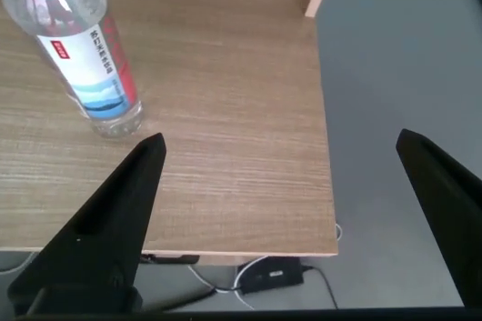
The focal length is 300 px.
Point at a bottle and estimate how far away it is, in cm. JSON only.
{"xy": [66, 19], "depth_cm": 17.9}
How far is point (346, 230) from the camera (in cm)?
105.9
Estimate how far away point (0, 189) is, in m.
0.274
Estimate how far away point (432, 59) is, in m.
1.402
